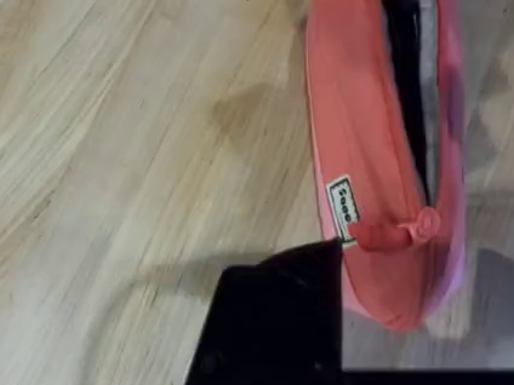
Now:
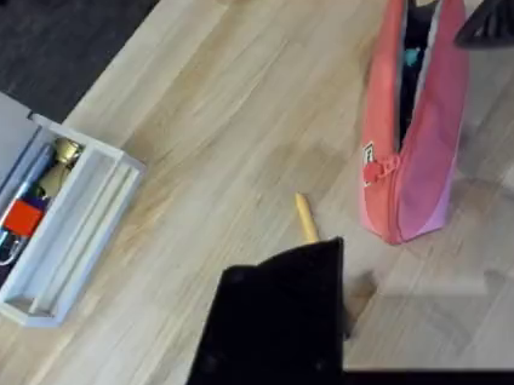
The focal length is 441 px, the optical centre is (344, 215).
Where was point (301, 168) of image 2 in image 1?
[218, 227]
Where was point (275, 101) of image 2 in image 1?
[148, 118]
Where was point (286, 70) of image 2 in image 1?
[156, 65]
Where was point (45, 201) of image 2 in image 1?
out of view
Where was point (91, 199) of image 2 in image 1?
out of view
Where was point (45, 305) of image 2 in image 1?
out of view
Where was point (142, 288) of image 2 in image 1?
out of view
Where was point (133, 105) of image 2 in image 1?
out of view
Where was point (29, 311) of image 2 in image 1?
out of view
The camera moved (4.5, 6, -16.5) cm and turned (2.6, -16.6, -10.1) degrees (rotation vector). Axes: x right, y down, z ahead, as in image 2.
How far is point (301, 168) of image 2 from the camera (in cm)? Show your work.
Match in image 1: (218, 227)
Lens distortion: small
Without the rotation = (218, 227) rotated by (-2.6, 16.6, 10.1) degrees = (346, 236)
Parallax in y = 236 - 168 = 68 px
Pixels from centre = 236 - 215 = 21 px
Depth = (focal length * move down - pixels from centre * move ahead) / parallax = (441 * 6 - 21 * (-16.5)) / 68 = (2646 - (-346.5)) / 68 = 2992.5 / 68 = 44.0 cm
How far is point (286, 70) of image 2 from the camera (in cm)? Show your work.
Match in image 1: (156, 65)
Lens distortion: small
Without the rotation = (156, 65) rotated by (-2.6, 16.6, 10.1) degrees = (319, 79)
Parallax in x = 319 - 286 = 33 px
Pixels from centre = 319 - 344 = -25 px
Depth = (focal length * move right - pixels from centre * move ahead) / parallax = (441 * 4.5 - (-25) * (-16.5)) / 33 = (1984.5 - 412.5) / 33 = 1572 / 33 = 47.6 cm
